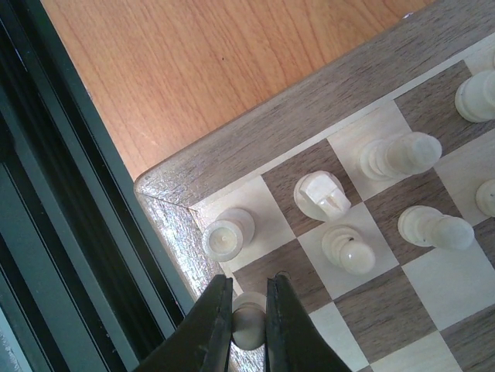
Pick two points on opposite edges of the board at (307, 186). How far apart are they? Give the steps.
Real size ~ 13.9 cm
Opposite edges: (136, 186), (478, 186)
Apparent size = 478 - 136 = 342 px
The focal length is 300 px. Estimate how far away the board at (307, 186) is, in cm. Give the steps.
Distance from the camera = focal length * real size / apparent size = 300 * 13.9 / 342 = 12.2 cm
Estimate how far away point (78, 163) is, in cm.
18.0
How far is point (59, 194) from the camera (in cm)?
16.6
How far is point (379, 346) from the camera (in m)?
0.122
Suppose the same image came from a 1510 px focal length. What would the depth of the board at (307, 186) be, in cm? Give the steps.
Distance from the camera = focal length * real size / apparent size = 1510 * 13.9 / 342 = 61.4 cm
